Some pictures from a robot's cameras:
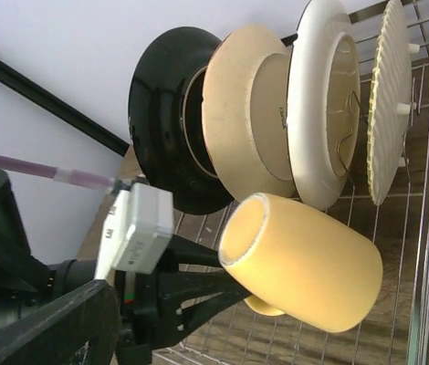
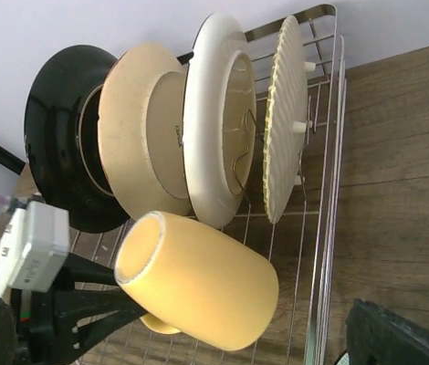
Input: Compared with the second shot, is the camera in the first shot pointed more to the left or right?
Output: left
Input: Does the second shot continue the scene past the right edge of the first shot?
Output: yes
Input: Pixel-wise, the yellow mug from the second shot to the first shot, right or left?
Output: right
